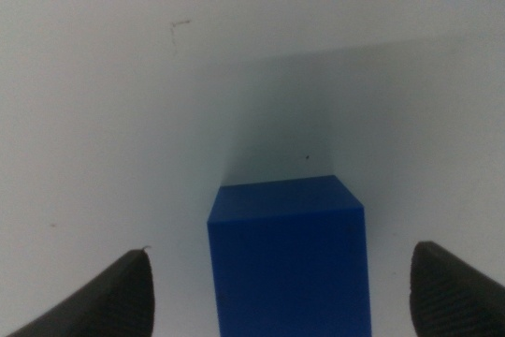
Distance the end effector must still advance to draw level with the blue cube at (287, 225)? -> Something like 0.6 inches.
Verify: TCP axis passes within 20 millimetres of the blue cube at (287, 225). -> yes
